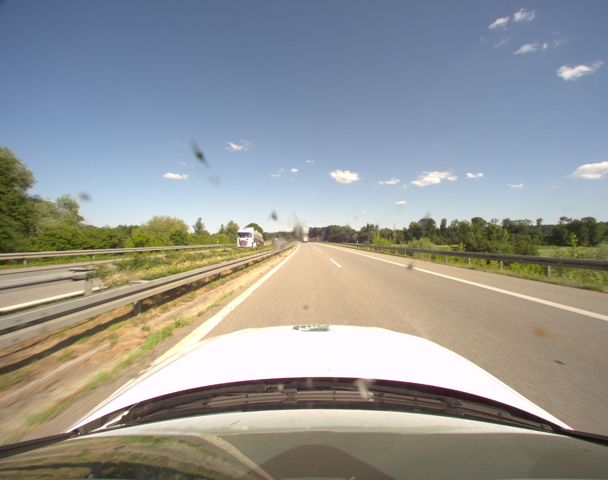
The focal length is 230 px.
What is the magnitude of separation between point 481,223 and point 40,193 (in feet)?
223

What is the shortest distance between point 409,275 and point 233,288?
265 inches

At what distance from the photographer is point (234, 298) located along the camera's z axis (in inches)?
239

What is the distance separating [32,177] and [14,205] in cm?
893

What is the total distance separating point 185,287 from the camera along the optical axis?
6621mm

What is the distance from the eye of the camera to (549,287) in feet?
21.9

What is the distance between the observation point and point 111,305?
347 centimetres

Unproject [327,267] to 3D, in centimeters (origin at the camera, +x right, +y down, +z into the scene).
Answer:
(106, 156, 1257)

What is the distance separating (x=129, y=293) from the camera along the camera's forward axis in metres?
3.91

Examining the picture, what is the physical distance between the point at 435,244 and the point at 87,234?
124ft

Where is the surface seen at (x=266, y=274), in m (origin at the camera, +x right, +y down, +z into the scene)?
(-1.90, 1.61, 10.35)

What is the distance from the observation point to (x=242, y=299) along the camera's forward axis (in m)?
5.90

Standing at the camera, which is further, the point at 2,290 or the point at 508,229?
the point at 508,229

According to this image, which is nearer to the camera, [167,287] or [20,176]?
[167,287]

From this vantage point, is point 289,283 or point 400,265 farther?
point 400,265

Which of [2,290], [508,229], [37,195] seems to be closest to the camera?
[2,290]

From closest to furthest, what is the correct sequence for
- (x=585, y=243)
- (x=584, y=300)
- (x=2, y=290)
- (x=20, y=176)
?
1. (x=2, y=290)
2. (x=584, y=300)
3. (x=585, y=243)
4. (x=20, y=176)

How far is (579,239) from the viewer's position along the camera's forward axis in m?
10.9

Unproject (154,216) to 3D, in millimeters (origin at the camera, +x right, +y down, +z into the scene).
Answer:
(-34536, -4857, 51021)

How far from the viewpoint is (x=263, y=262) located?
15.6 m

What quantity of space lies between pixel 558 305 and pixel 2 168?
37.3 m

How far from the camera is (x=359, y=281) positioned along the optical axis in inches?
326

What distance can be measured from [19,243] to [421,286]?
74.0ft
